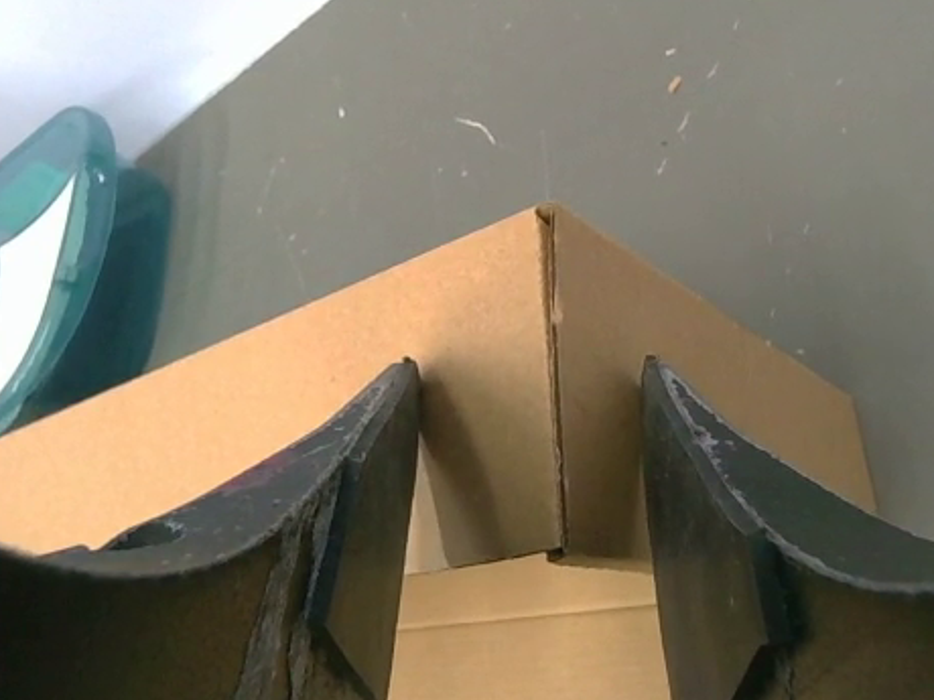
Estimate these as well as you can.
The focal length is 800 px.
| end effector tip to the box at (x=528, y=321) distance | 2.0 cm |
